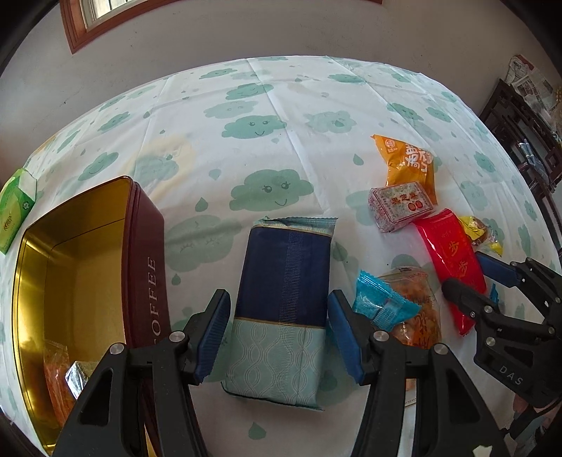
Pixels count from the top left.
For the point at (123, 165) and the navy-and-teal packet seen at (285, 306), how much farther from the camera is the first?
Around 7.4 cm
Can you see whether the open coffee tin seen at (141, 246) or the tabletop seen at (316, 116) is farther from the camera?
The tabletop
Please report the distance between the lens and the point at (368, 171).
Around 18.7 cm
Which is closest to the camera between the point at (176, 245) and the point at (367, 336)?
The point at (367, 336)
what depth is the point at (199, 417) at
Around 9.9 cm
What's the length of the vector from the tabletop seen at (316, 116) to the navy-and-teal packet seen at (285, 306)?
Around 21.6 cm
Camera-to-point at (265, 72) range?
Around 28.9 cm
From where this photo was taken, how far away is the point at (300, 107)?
Around 23.4 cm
